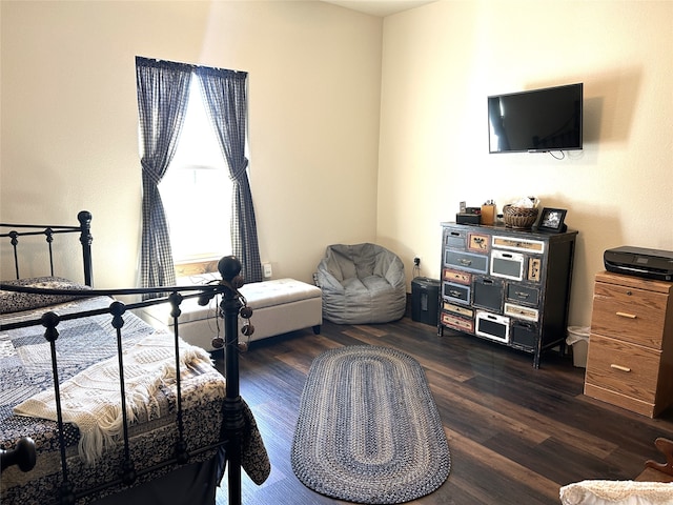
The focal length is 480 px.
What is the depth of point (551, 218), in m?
3.570
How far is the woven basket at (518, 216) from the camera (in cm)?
364.5
